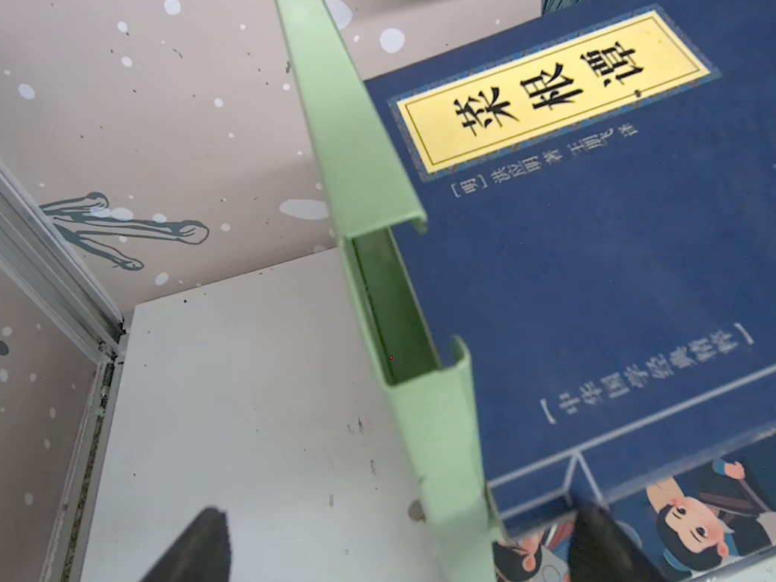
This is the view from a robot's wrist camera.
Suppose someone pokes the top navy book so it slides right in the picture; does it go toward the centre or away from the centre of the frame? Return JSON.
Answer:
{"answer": "away from the centre"}
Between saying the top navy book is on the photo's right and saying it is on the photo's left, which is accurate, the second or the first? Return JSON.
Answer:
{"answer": "the first"}
